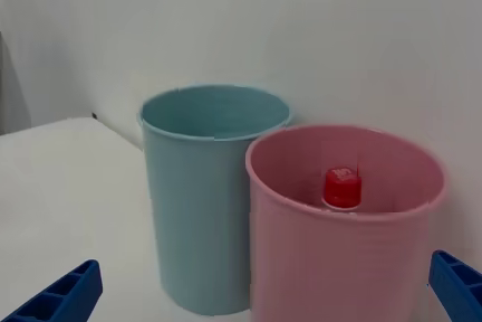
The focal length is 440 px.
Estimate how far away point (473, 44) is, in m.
0.35
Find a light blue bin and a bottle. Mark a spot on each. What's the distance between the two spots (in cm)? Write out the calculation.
Light blue bin: pixel (194, 152), depth ≈ 40.2 cm
Bottle: pixel (343, 189), depth ≈ 37.2 cm
Difference across the image ≈ 13.4 cm
Depth difference = 40.2 − 37.2 = 3.0 cm
Total distance = √(difference across the image² + depth difference²) = √(13.4² + 3.0²) = 13.7 cm
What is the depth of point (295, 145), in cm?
42.8
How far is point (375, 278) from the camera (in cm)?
32.3
